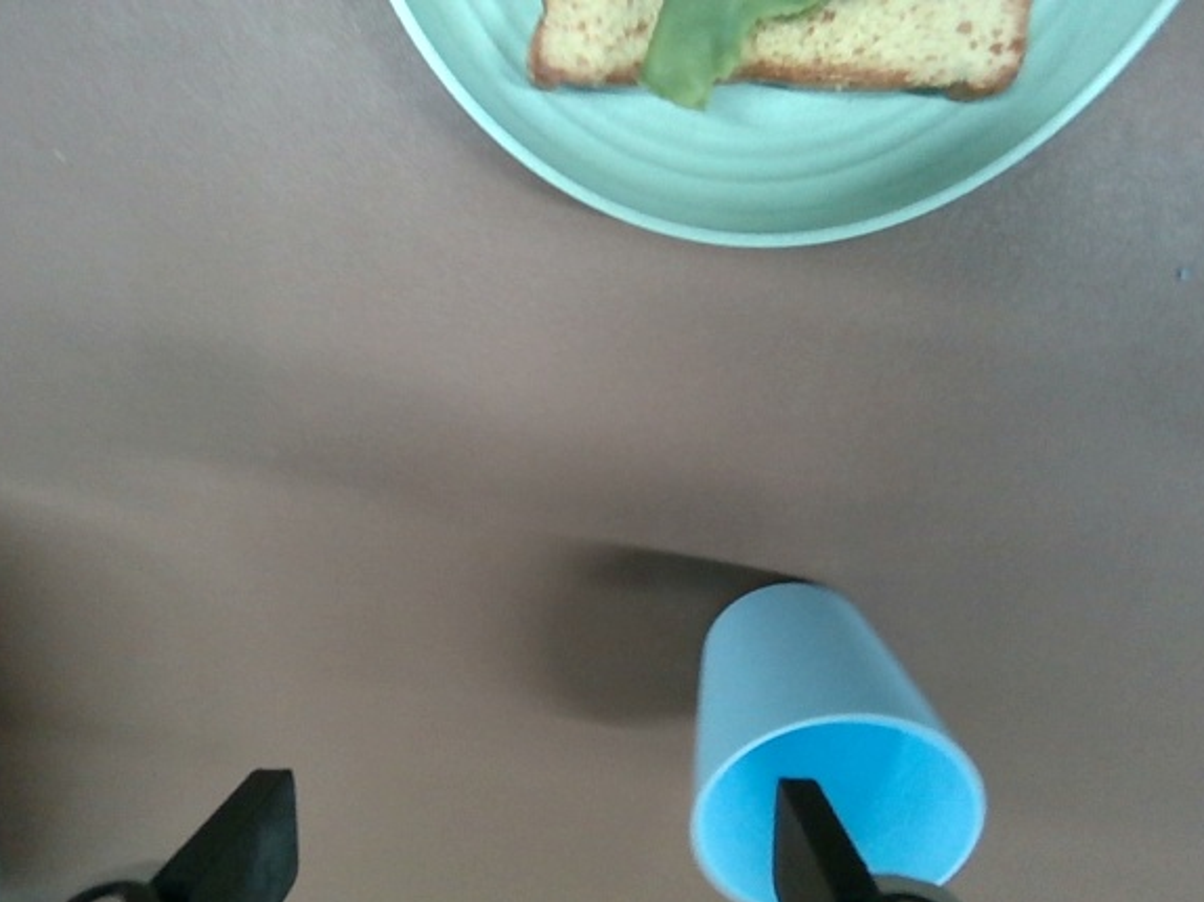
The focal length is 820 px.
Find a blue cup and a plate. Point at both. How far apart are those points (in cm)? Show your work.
Blue cup: at (802, 701), depth ≈ 21.3 cm
Plate: at (770, 168), depth ≈ 21.1 cm
Gap in the image plane ≈ 14.0 cm
Depth gap = 21.3 − 21.1 = 0.2 cm
Straight-line distance = √(gap in the image plane² + depth gap²) = √(14.0² + 0.2²) = 14.0 cm
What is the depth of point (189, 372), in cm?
25.1
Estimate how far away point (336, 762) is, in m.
0.321
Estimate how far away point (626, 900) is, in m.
0.351
